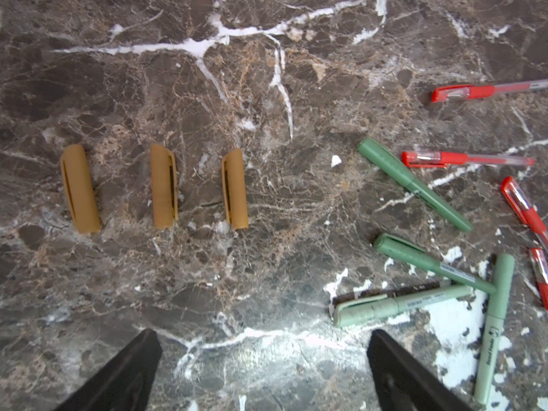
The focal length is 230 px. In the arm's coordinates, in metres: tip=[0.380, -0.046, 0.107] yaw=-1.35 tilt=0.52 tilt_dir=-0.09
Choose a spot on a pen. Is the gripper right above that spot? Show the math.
Pen: pixel (522, 205)
Spot straight below the gripper: (237, 279)
Error right in the image: about 0.283 m
Error up in the image: about 0.057 m
Image right, in the arm's axes = (cos(yaw), sin(yaw)) = (cos(-1.35), sin(-1.35)) = (0.219, -0.976)
Image up, in the arm's axes = (-sin(yaw), cos(yaw)) = (0.976, 0.219)
Move = error right * image right + error up * image up = 0.283 * (0.219, -0.976) + 0.057 * (0.976, 0.219) = (0.118, -0.264) m
Goal = tip + move = (0.380, -0.046) + (0.118, -0.264) = (0.498, -0.310) m
Distance to move = sqrt(0.118^2 + (-0.264)^2) = 0.289 m
Lined up (within 0.02 m)? 0.289 >= 0.02, so no
